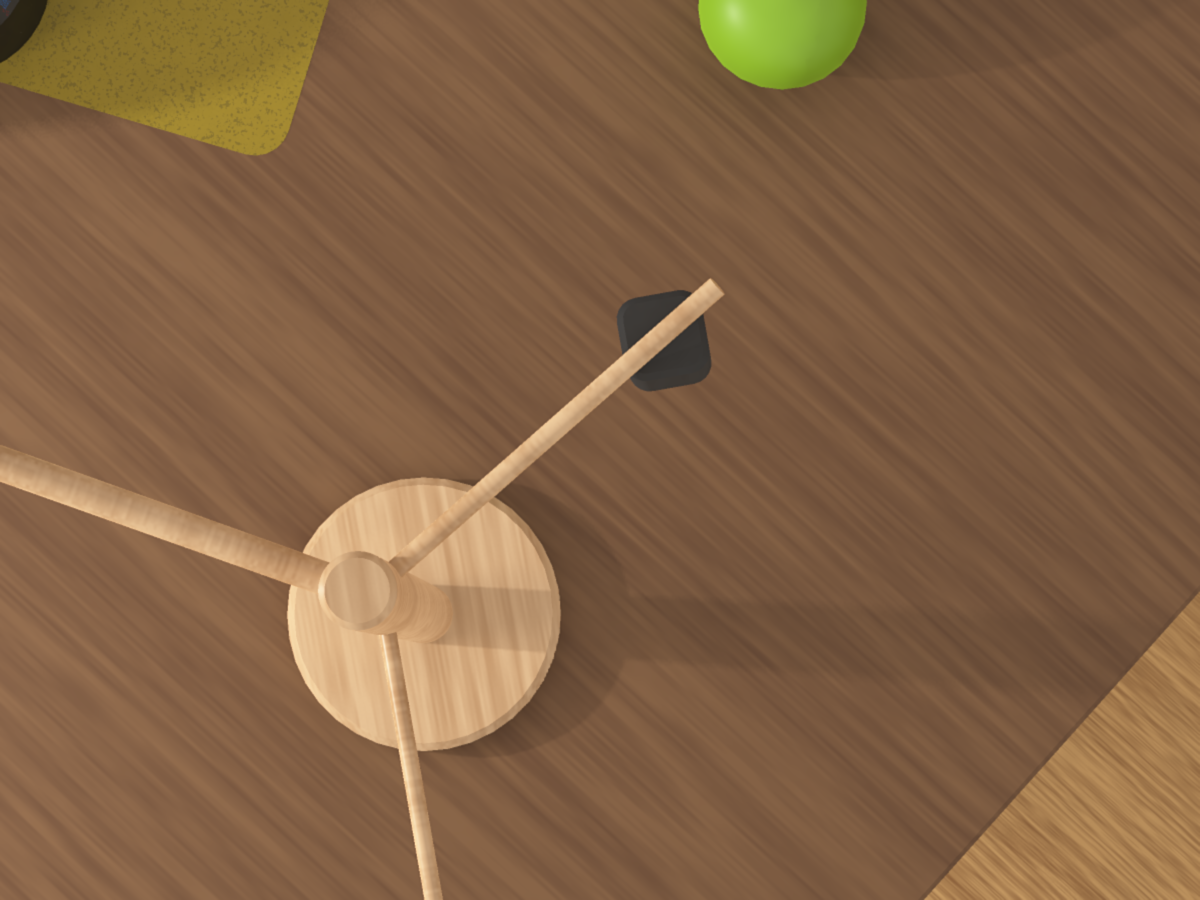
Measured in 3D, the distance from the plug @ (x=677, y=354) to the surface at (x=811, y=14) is 28.5 cm.
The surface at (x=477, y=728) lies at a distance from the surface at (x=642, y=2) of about 29.5 cm.
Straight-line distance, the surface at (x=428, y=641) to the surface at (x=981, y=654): 21.7 cm.
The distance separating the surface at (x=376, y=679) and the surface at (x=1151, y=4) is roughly 40.7 cm.
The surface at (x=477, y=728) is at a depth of 111.8 cm.
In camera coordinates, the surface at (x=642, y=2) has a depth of 115.4 cm.
